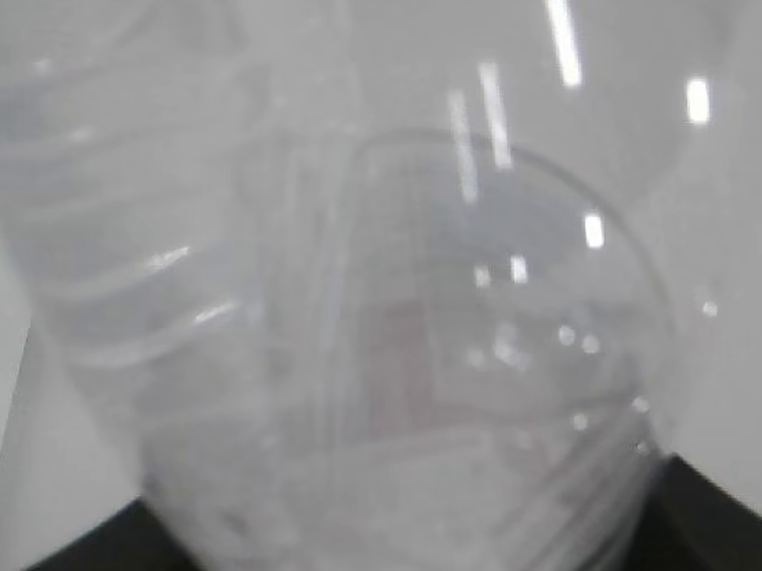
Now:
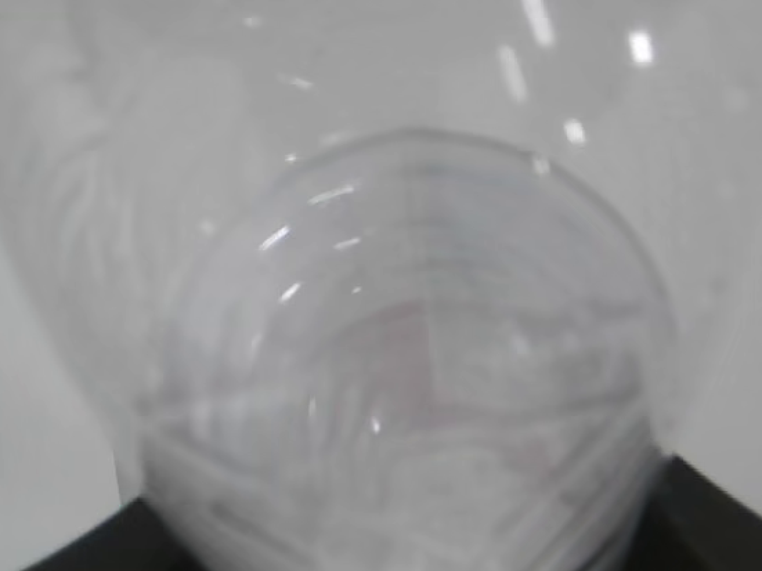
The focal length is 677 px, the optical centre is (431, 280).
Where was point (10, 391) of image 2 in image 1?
out of view
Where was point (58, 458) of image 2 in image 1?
out of view
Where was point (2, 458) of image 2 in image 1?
out of view
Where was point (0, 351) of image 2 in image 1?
out of view
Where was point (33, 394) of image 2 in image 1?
out of view
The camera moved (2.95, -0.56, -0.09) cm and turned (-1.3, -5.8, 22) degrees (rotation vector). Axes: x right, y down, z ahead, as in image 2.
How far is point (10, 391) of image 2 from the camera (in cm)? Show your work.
Match in image 1: out of view, so can't triangulate
Estimated depth ≈ 39.5 cm
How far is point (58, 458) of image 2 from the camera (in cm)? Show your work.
Match in image 1: out of view, so can't triangulate
Estimated depth ≈ 40.8 cm
